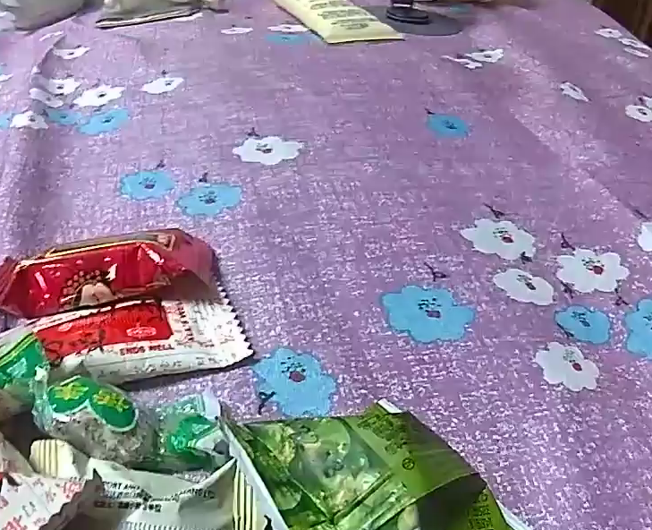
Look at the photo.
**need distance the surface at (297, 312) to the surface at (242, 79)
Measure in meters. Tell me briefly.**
0.178 m or so.

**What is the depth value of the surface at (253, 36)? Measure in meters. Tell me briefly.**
It's 0.350 m away.

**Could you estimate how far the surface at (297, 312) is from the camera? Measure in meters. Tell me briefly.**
Its depth is about 0.159 m.

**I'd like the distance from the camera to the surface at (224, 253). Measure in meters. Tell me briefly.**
That's 0.179 m.

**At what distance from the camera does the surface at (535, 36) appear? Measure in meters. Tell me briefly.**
It's about 0.385 m away.

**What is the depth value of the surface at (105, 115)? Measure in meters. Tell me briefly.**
Maybe 0.260 m.

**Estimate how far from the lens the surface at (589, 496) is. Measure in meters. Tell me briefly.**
It's roughly 0.115 m from the lens.

